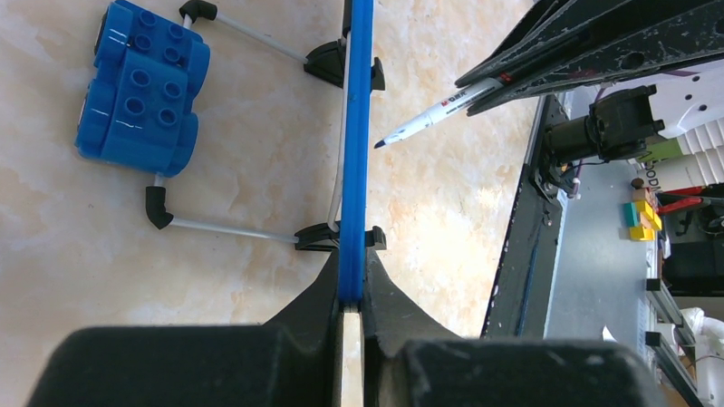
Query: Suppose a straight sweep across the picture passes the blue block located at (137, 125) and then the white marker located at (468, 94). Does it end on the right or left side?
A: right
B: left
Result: A
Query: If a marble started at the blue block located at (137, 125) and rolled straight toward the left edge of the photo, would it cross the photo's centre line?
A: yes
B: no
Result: B
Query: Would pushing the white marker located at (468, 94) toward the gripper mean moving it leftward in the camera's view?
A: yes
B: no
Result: A
